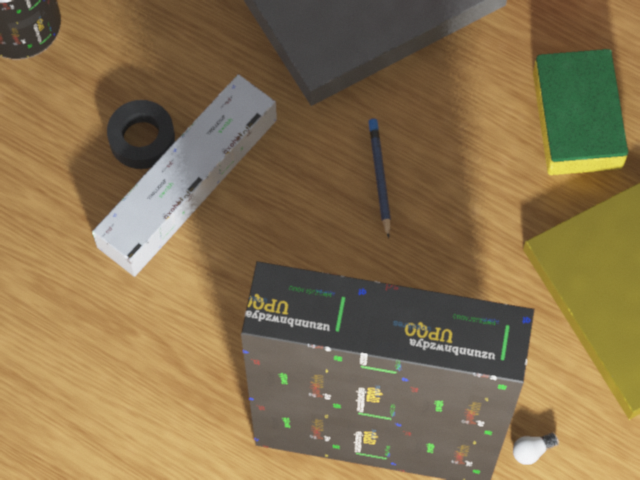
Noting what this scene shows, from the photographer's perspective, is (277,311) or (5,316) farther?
(5,316)

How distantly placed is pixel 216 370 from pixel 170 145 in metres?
0.202

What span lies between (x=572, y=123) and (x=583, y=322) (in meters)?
0.174

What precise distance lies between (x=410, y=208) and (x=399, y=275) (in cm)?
6.2

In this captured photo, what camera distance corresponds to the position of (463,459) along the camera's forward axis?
1.403 m

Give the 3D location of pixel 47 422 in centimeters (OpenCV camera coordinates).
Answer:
(-22.1, 14.8, 148.6)

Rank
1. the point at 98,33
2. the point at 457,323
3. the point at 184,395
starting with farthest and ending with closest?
the point at 98,33 → the point at 184,395 → the point at 457,323

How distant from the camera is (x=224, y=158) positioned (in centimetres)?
153.4

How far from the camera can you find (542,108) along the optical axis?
1.563 meters

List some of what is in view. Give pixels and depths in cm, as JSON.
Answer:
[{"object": "bulb", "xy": [533, 447], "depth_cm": 145.6}]

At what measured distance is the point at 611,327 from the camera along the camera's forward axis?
149.2 cm

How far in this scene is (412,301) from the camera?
1.226 metres

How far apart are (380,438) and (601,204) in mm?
297

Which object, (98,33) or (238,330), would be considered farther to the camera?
(98,33)

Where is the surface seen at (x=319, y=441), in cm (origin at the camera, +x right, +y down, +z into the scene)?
(0.0, 15.7, 143.0)

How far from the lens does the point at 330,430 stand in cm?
139.6

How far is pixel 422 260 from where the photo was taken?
5.045ft

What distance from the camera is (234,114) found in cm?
154.6
